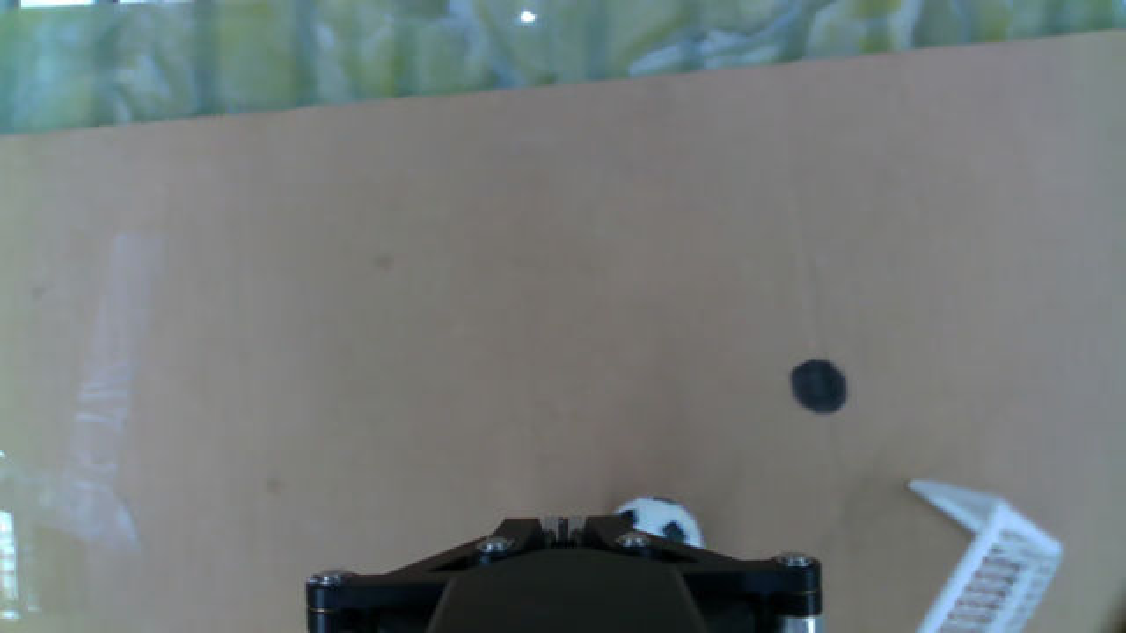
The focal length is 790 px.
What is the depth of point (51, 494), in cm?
30.2
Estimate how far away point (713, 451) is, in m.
0.314
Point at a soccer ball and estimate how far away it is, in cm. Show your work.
Position in the image: (658, 517)
Edges: (624, 506), (700, 528)
Span in the image = √((700 - 624)² + (528 - 506)²) = 79 px
Physical span ≈ 2.8 cm
Distance = focal length · physical span / span in the image = 790 · 2.8 / 79 = 28.0 cm
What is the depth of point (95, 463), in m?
0.304
